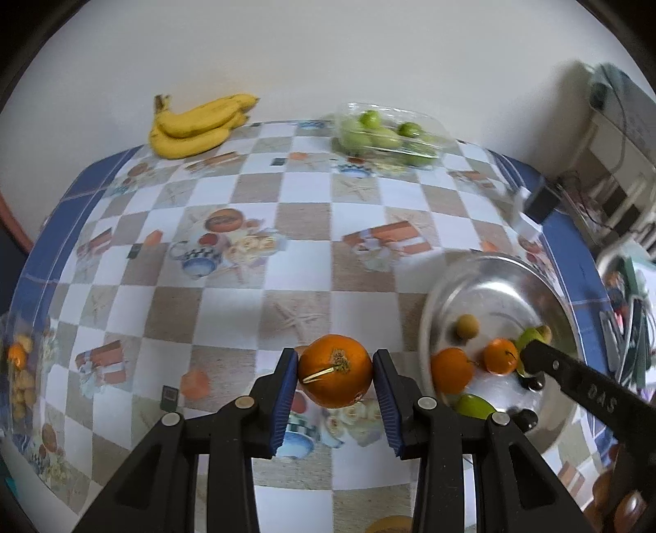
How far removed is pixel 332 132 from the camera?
1.306ft

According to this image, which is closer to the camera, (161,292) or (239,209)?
(161,292)

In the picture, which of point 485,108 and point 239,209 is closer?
point 239,209

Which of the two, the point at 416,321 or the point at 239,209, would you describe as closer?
the point at 416,321

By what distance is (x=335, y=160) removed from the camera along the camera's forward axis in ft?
1.14

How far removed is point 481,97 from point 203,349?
0.63 metres

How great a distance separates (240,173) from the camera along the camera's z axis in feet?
1.07

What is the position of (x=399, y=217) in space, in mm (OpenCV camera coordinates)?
(84, -90, 298)

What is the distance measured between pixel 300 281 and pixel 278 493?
20.1 centimetres

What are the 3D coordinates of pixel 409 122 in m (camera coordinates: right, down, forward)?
(0.143, -0.308, 0.377)

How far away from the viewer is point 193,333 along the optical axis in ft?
0.71

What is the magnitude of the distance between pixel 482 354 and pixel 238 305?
251 mm

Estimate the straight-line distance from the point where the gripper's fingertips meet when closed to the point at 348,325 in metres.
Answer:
0.10

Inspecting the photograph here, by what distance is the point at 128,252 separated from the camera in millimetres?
253

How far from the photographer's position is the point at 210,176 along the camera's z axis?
322 mm

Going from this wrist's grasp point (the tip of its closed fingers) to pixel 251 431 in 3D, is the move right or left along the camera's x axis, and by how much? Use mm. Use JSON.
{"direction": "left", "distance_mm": 26}

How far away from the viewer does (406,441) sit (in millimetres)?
65

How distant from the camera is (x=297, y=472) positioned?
6.47 inches

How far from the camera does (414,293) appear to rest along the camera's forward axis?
0.819 ft

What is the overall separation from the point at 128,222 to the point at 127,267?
0.302ft

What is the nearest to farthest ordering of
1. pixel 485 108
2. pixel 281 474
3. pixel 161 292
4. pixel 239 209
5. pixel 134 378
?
1. pixel 281 474
2. pixel 134 378
3. pixel 161 292
4. pixel 239 209
5. pixel 485 108

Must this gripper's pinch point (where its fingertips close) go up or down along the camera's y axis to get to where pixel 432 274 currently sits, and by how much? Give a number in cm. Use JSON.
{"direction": "up", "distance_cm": 5.0}

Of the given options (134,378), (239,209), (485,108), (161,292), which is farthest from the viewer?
(485,108)

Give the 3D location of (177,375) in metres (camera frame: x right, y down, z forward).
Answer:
(-0.144, 0.081, 0.193)

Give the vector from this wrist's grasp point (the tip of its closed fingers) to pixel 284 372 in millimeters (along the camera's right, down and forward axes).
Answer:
(-19, 0, -33)

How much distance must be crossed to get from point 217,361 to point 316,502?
152 mm

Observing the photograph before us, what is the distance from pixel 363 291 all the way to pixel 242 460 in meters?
0.21
